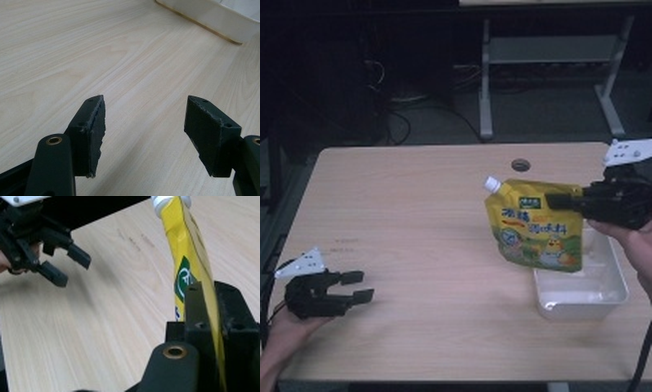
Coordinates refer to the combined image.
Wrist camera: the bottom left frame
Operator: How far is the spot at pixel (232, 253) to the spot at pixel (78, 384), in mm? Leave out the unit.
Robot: 314
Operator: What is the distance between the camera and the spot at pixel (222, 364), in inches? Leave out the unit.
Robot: 3.0
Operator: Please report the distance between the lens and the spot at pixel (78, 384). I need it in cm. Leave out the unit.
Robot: 39.6
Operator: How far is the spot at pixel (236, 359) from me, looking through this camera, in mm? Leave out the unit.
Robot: 73
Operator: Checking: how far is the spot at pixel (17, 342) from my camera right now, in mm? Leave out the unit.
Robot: 473
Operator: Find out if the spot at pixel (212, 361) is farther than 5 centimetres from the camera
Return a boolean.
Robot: true
